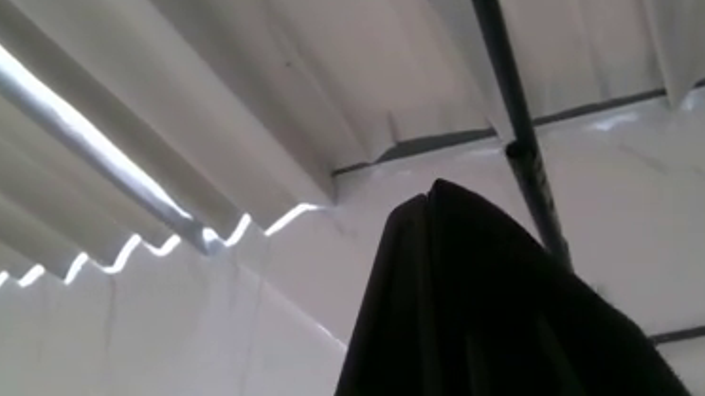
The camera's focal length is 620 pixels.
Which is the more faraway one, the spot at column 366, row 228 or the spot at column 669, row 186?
The spot at column 366, row 228.
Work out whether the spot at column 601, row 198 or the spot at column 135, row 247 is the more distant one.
The spot at column 135, row 247.
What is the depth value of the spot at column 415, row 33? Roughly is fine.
5 ft.
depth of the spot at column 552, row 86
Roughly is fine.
5 ft.
